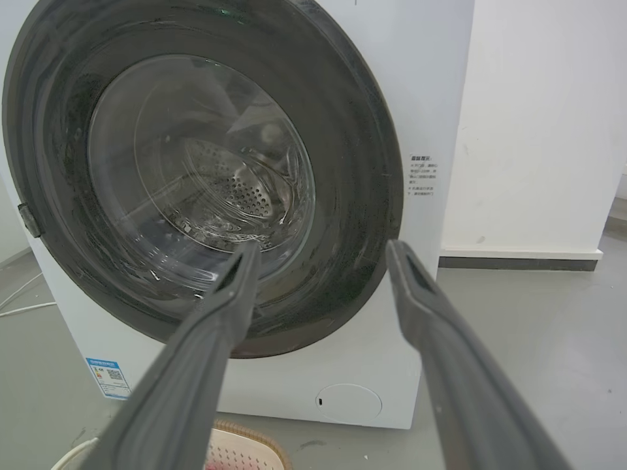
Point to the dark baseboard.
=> column 516, row 263
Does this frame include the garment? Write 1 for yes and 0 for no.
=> 0
